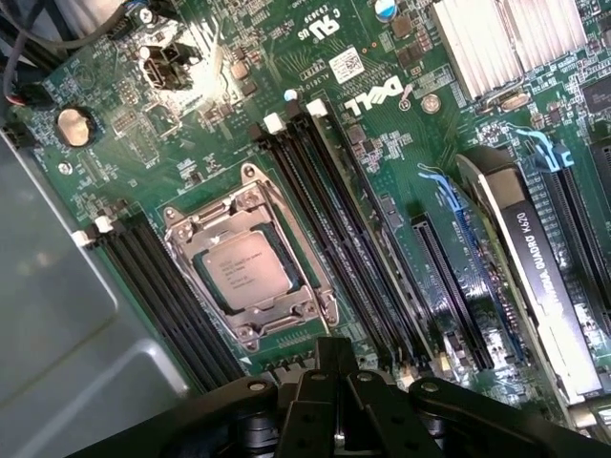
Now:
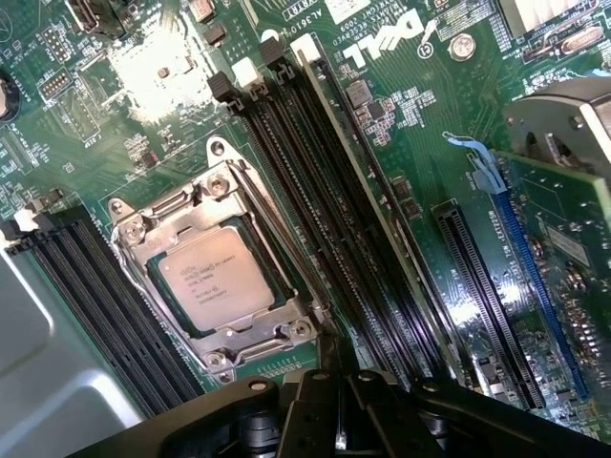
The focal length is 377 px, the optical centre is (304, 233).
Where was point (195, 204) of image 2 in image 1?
[231, 213]
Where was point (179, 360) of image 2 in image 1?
[215, 332]
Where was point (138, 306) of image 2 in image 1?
[185, 290]
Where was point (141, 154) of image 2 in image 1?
[190, 174]
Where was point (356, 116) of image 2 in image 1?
[354, 151]
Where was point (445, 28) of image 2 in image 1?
[418, 89]
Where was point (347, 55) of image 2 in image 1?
[347, 106]
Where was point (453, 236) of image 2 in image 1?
[424, 240]
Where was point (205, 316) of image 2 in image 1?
[237, 298]
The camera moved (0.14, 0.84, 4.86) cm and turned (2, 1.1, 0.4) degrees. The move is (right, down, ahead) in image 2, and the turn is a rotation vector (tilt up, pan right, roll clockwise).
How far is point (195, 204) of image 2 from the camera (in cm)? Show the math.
Match in image 1: (231, 213)
Lens distortion: small
Without the rotation = (231, 213) rotated by (-2, -1.1, -0.4) degrees = (223, 227)
Parallax in x = 223 - 195 = 28 px
Pixels from centre = 223 - 304 = -81 px
Depth = (focal length * move right - pixels from centre * move ahead) / parallax = (377 * 0.14 - (-81) * 4.86) / 28 = (52.78 - (-393.66)) / 28 = 446.44 / 28 = 15.9 cm
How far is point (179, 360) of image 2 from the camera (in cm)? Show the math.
Match in image 1: (215, 332)
Lens distortion: small
Without the rotation = (215, 332) rotated by (-2, -1.1, -0.4) degrees = (207, 347)
Parallax in x = 207 - 179 = 28 px
Pixels from centre = 207 - 304 = -97 px
Depth = (focal length * move right - pixels from centre * move ahead) / parallax = (377 * 0.14 - (-97) * 4.86) / 28 = (52.78 - (-471.42)) / 28 = 524.2 / 28 = 18.7 cm
